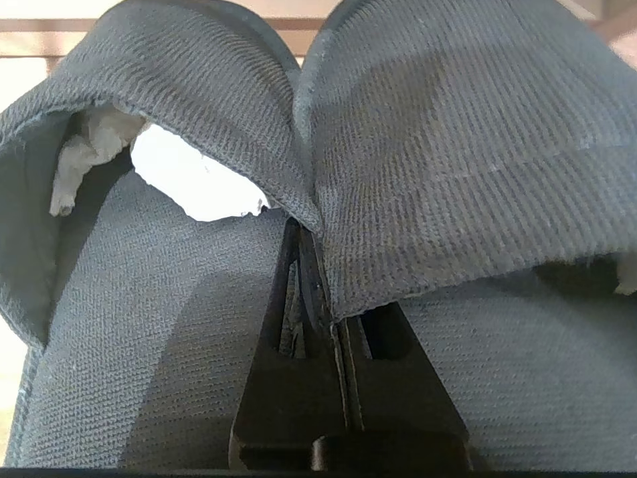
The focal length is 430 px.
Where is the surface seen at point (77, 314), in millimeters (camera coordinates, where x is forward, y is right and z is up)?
(122, -71, -22)

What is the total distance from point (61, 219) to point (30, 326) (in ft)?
0.123

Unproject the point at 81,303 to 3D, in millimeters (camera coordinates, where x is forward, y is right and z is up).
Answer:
(123, -71, -19)

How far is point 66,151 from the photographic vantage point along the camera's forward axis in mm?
130

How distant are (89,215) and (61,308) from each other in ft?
0.110

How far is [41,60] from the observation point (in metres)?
0.334

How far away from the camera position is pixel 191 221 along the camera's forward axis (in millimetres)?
133

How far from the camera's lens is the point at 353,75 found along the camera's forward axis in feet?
0.428

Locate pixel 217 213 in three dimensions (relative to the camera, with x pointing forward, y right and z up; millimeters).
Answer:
(130, -31, 8)

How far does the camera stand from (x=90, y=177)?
0.464ft

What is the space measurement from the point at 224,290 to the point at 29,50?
0.329 meters

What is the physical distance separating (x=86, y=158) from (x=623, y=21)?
37.9 centimetres

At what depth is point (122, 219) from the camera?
0.136m

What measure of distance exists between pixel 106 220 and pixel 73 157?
22 millimetres

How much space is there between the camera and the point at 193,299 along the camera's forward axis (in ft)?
0.387

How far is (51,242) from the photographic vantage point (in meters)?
0.134

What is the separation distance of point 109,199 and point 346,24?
99 millimetres

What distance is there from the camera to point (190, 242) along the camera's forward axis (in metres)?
0.128
